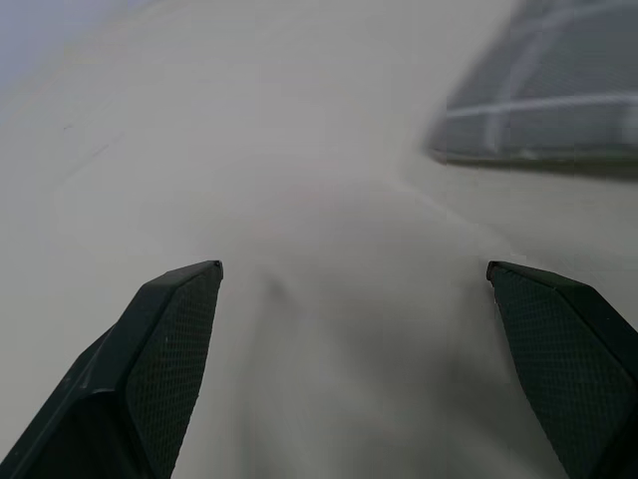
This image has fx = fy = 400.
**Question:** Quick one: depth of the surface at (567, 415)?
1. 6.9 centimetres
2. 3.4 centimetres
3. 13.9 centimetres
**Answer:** 1.

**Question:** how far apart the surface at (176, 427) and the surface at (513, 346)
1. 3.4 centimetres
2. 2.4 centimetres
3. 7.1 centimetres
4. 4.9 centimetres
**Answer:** 3.

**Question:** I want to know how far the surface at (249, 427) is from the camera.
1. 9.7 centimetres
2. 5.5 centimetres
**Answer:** 1.

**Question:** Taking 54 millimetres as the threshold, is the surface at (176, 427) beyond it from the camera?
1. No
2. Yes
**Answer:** 2.

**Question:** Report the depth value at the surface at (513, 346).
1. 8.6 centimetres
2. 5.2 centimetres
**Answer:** 1.

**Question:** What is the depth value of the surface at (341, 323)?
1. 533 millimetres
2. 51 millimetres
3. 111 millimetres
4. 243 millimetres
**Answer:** 3.

